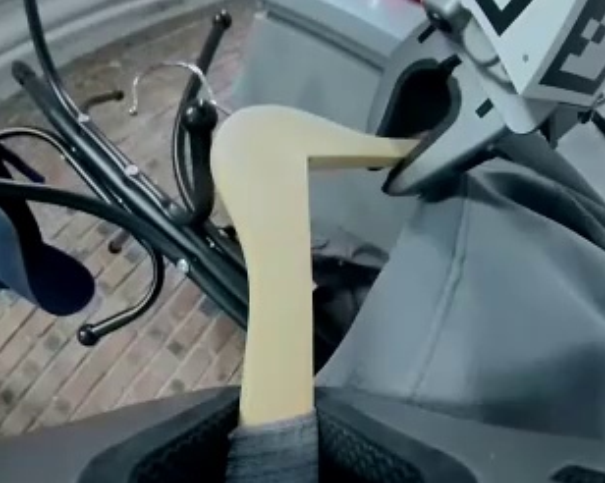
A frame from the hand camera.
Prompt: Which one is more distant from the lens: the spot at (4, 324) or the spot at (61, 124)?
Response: The spot at (4, 324)

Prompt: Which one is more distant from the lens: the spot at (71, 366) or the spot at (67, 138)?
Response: The spot at (71, 366)

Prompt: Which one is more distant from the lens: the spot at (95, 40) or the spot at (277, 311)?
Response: The spot at (95, 40)

